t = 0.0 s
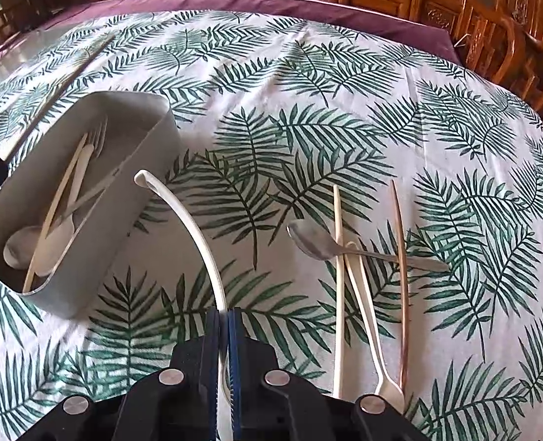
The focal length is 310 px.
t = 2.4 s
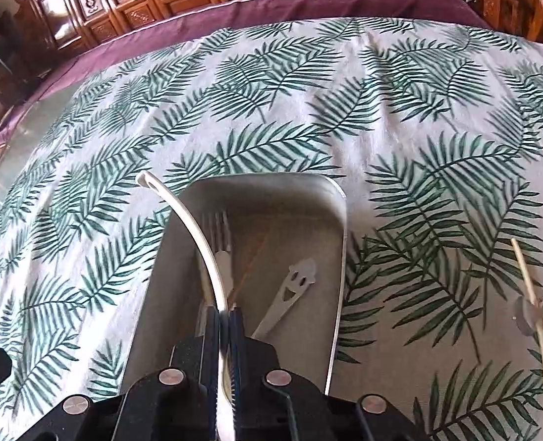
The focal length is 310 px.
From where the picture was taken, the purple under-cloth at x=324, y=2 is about 0.730 m away.
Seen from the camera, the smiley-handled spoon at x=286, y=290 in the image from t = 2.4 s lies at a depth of 0.216 m.
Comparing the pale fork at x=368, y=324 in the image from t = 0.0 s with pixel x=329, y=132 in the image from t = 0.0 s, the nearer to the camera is the pale fork at x=368, y=324 in the image from t = 0.0 s.
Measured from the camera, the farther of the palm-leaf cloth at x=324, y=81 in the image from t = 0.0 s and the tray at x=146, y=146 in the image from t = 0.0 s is the palm-leaf cloth.
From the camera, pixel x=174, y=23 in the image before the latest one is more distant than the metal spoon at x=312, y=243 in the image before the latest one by 0.262 m.
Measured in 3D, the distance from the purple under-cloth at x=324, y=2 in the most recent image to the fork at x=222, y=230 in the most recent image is 0.847 m.
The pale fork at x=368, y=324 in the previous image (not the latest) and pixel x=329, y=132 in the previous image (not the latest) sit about 0.196 m from each other.
